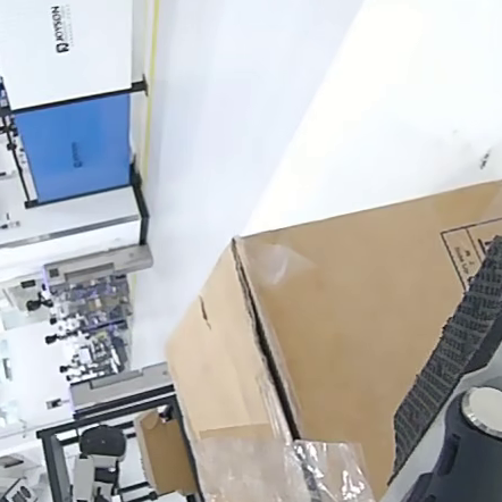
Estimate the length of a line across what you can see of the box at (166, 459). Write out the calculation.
Actual size: about 21.8 cm
Opposite edges: (155, 411), (173, 490)
Size in the image = sqrt((173 - 155)^2 + (490 - 411)^2) = 81 px
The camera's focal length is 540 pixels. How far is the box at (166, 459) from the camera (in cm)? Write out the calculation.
Distance = focal length * actual size / size in the image = 540 * 21.8 / 81 = 145.3 cm
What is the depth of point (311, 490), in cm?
23.2
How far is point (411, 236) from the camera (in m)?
0.274
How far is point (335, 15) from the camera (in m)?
1.541
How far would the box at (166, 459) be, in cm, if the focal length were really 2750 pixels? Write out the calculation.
Distance = focal length * actual size / size in the image = 2750 * 21.8 / 81 = 740.1 cm
